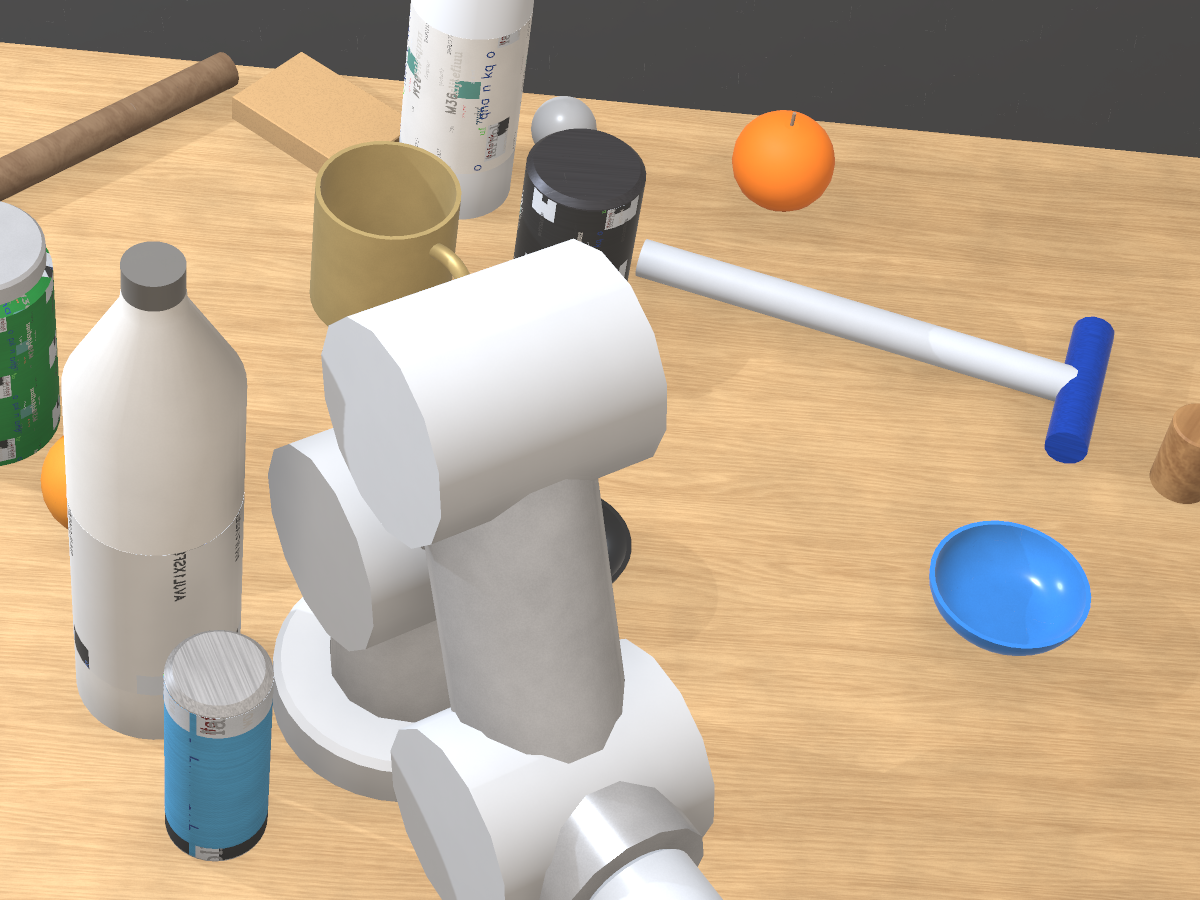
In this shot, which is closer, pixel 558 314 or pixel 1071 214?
pixel 558 314

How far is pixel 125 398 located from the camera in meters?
1.17

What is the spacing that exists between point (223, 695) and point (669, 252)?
527mm

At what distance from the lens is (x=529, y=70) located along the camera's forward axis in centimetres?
199.4

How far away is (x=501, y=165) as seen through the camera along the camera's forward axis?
5.366 feet

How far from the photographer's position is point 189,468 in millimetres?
1197

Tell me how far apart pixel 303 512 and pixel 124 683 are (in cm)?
15.2

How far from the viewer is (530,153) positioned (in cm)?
154.3

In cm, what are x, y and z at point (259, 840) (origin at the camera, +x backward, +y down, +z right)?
(-131.1, 20.3, -17.7)

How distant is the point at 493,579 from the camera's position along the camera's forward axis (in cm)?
114.4

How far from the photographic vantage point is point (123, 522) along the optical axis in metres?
1.22

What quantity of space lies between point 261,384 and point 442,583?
0.41 meters

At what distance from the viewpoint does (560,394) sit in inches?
43.62

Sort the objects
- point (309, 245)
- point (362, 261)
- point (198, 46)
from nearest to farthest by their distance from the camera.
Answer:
point (362, 261)
point (309, 245)
point (198, 46)

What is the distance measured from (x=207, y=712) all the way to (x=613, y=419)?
252mm

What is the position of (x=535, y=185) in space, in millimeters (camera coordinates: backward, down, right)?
(-1525, -160, -39)

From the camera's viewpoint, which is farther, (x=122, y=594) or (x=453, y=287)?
(x=122, y=594)
